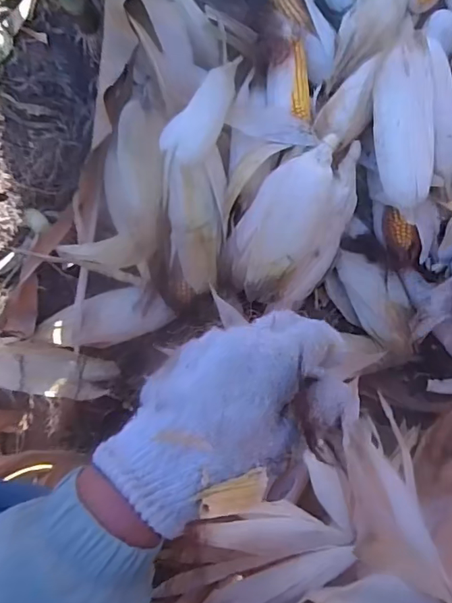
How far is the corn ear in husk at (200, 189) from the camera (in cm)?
61.8
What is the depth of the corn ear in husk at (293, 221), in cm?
64.1
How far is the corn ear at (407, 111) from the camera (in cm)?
60.7
